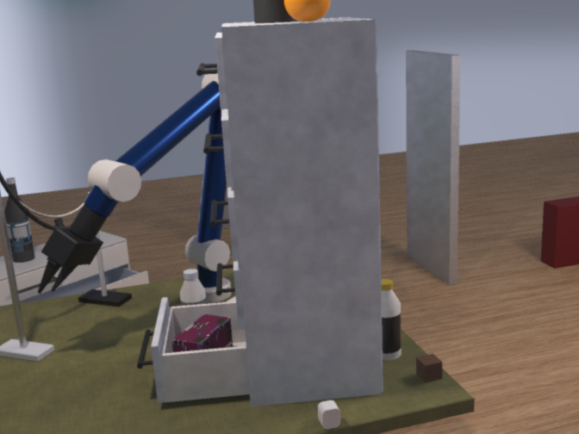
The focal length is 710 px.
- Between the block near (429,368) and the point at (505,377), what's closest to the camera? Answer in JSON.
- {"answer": "block near (429,368)"}
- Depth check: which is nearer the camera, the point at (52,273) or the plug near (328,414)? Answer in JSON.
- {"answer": "plug near (328,414)"}
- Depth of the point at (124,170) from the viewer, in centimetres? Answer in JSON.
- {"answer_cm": 143}
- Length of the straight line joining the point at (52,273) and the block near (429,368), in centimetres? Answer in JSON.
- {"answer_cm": 77}
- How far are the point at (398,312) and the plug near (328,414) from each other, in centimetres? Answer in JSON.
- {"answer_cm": 29}
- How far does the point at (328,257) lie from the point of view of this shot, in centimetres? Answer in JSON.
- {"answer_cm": 122}
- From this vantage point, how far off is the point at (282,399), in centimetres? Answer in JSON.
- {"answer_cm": 129}
